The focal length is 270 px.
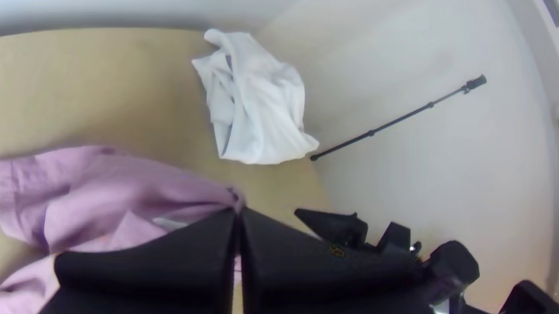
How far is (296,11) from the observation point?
0.87 metres

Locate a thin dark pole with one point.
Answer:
[399, 120]

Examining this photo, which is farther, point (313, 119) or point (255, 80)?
point (313, 119)

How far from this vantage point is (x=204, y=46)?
474mm

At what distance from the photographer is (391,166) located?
1.47 metres

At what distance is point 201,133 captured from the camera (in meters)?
0.39

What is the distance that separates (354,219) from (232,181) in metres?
0.19

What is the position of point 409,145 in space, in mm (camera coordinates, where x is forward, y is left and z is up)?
(1382, -736, 55)

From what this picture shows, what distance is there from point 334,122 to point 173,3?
1298 millimetres

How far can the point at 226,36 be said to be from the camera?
1.529 ft

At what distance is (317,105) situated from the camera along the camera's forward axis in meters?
1.67

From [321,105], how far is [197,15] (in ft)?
3.85

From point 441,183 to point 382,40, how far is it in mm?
867

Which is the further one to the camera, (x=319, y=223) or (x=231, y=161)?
(x=231, y=161)

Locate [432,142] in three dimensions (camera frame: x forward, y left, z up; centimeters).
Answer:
(130.9, -85.5, 6.8)

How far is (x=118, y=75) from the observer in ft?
1.00

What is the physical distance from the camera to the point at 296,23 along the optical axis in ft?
3.18

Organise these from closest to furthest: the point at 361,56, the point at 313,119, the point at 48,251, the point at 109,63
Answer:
the point at 48,251, the point at 109,63, the point at 361,56, the point at 313,119
